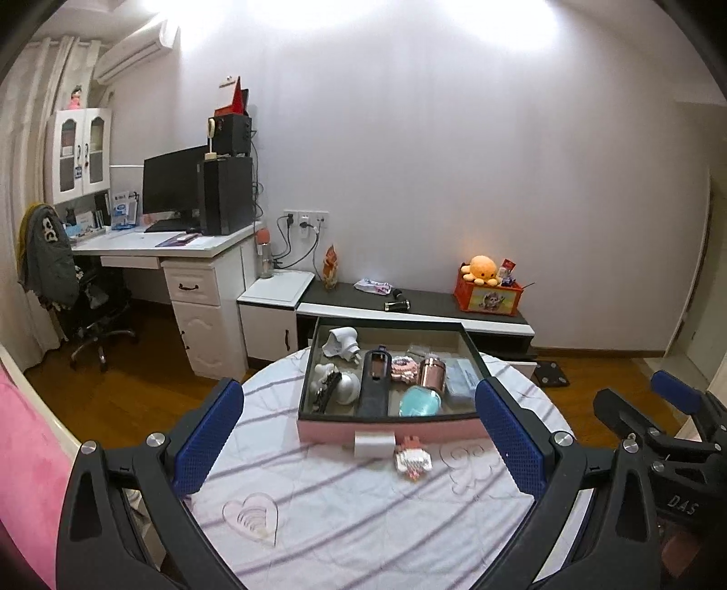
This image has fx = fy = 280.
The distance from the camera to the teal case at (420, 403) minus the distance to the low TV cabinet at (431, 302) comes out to -1.071 m.
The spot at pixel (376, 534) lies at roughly 0.218 m from the camera.
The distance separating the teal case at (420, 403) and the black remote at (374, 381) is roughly 0.078 m.
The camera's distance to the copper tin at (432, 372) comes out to 0.399 m.
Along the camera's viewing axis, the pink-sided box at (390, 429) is 0.319 m out.
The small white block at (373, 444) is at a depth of 0.302 m.
